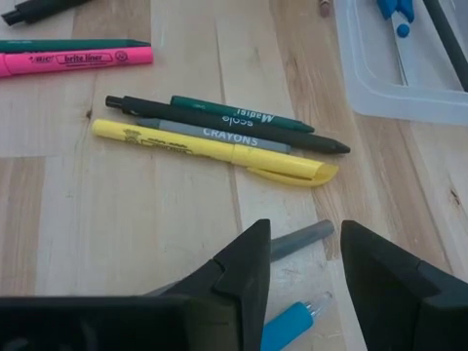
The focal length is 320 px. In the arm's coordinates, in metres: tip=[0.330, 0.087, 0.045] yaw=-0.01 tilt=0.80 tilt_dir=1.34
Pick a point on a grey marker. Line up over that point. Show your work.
Grey marker: at (300, 237)
Spot straight below the gripper: (270, 261)
Offset right in the picture ≈ 0.017 m
Offset up in the picture ≈ 0.013 m
Picture right, in the arm's axes = (cos(yaw), sin(yaw)) = (cos(-0.01), sin(-0.01)) = (1.000, -0.010)
Picture up, in the arm's axes = (-sin(yaw), cos(yaw)) = (0.010, 1.000)
Move = offset right × picture right + offset up × picture up = 0.017 × (1.000, -0.010) + 0.013 × (0.010, 1.000) = (0.017, 0.013) m
Target = tip + move = (0.330, 0.087) + (0.017, 0.013) = (0.347, 0.100) m
Length of the move = √(0.017² + 0.013²) = 0.021 m
Lined up before moving (within 0.02 m)? 0.021 ≥ 0.02, so no
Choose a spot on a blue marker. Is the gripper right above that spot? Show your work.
Blue marker: at (291, 325)
Spot straight below the gripper: (270, 261)
Offset right in the picture ≈ 0.009 m
Offset up in the picture ≈ -0.030 m
Picture right, in the arm's axes = (cos(yaw), sin(yaw)) = (cos(-0.01), sin(-0.01)) = (1.000, -0.010)
Picture up, in the arm's axes = (-sin(yaw), cos(yaw)) = (0.010, 1.000)
Move = offset right × picture right + offset up × picture up = 0.009 × (1.000, -0.010) + (-0.030) × (0.010, 1.000) = (0.009, -0.030) m
Target = tip + move = (0.330, 0.087) + (0.009, -0.030) = (0.339, 0.057) m
Length of the move = √(0.009² + (-0.030)²) = 0.031 m
Lined up (within 0.02 m)? 0.031 ≥ 0.02, so no
